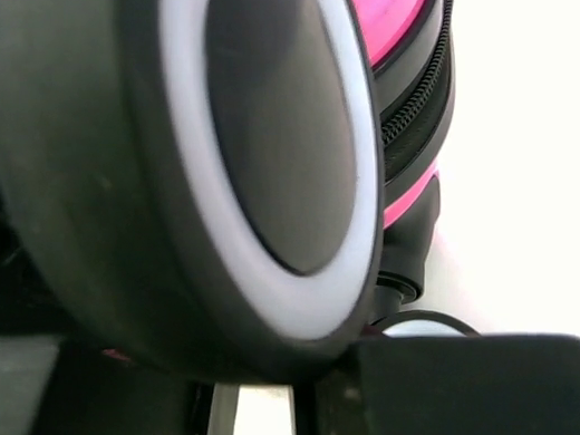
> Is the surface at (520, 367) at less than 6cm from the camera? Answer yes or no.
yes
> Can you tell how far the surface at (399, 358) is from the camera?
around 4.1cm
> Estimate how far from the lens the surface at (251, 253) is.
around 6.2cm
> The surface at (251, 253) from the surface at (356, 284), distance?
around 3.0cm
